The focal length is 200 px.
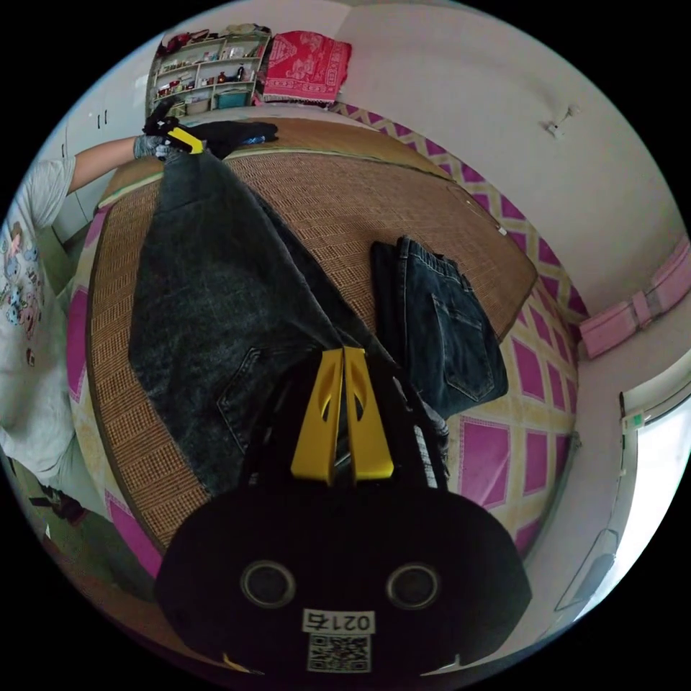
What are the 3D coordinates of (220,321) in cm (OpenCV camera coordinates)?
(-20.9, -4.8, 29.6)

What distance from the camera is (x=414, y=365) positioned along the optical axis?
1.092 ft

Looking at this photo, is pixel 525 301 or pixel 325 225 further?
pixel 525 301

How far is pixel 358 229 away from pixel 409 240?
0.150 m

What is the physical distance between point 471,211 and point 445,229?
2.109 feet

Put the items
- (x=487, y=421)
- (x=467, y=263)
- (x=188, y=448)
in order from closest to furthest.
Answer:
(x=188, y=448)
(x=487, y=421)
(x=467, y=263)

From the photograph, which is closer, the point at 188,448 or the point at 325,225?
the point at 188,448

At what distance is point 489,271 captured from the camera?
0.703m

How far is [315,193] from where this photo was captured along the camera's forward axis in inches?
20.28

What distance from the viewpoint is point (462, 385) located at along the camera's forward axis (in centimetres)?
34.5

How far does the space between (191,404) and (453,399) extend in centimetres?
42.0

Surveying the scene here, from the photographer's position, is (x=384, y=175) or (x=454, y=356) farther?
(x=384, y=175)

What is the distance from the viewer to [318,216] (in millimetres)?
469

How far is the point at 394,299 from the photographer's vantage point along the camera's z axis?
390 mm

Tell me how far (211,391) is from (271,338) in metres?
0.122

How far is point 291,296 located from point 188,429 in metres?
0.267

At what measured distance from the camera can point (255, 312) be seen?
1.053ft

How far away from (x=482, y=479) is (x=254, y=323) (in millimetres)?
569

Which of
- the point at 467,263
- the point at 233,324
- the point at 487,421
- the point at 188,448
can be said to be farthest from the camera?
the point at 467,263

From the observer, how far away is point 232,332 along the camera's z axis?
295mm

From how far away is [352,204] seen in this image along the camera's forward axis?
545 mm

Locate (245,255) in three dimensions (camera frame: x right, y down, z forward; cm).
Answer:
(-20.5, -19.0, 35.2)

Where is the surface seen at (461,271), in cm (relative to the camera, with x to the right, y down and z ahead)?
(38.8, -27.2, 60.5)
